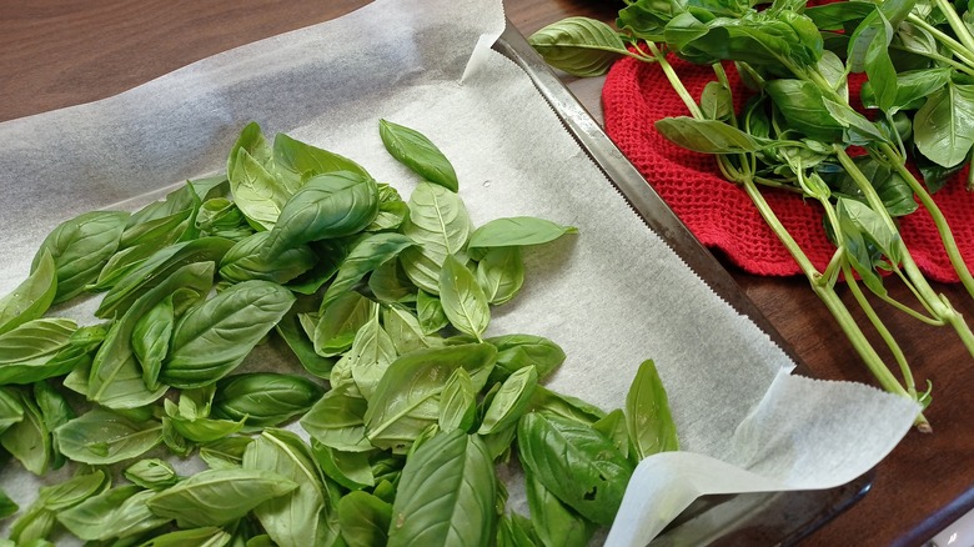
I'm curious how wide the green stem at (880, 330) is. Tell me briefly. About 0.2 in.
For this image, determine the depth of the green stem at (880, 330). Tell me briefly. Around 20.6 in.
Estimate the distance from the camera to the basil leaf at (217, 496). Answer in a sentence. It's roughly 18.2 in from the lens.
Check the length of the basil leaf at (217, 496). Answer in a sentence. My estimate is 2.7 in.
